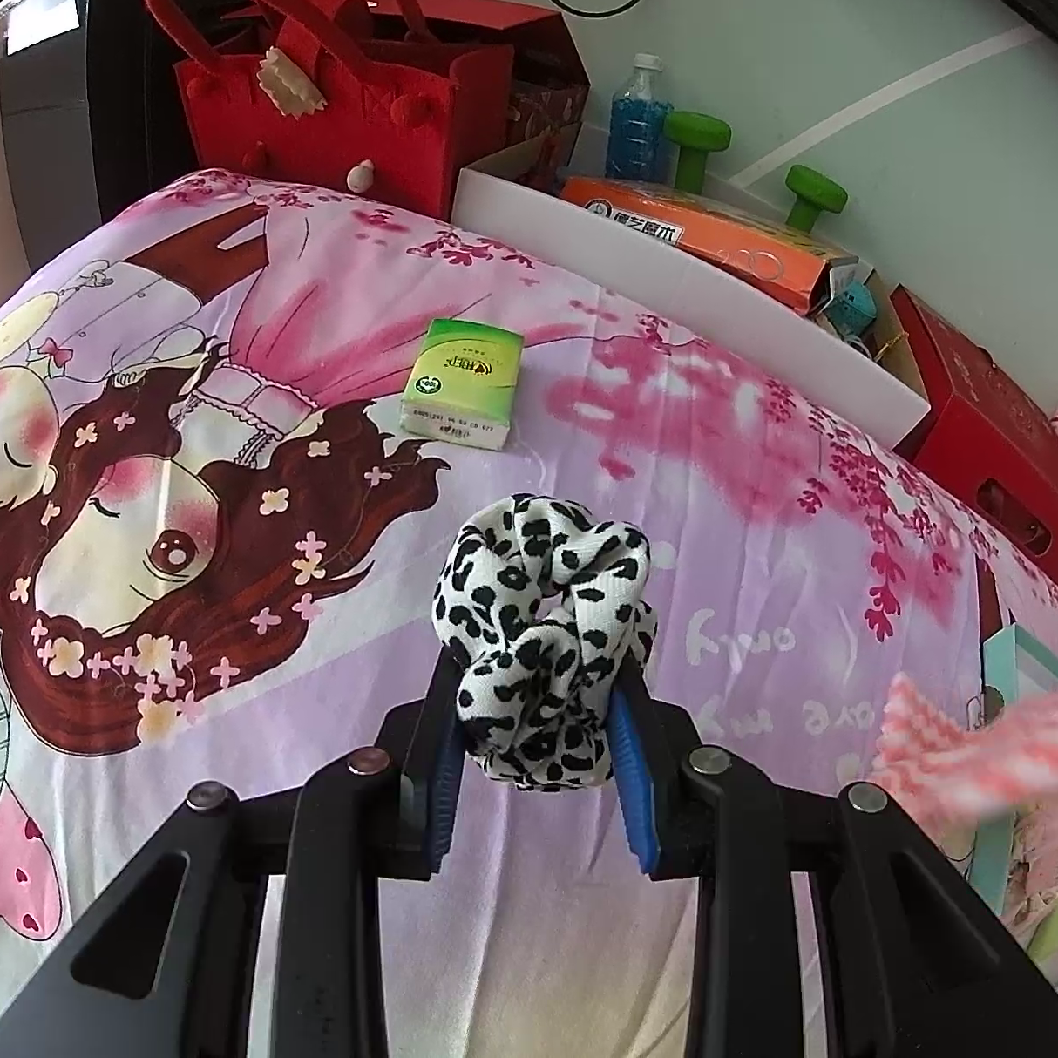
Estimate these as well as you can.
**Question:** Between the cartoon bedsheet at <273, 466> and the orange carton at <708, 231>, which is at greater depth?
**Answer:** orange carton

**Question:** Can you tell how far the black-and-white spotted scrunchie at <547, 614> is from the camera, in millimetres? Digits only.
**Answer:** 104

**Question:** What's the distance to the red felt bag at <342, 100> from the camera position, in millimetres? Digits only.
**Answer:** 290

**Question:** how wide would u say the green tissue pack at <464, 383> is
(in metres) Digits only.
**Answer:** 0.047

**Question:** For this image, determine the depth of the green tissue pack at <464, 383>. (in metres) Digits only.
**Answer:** 0.227

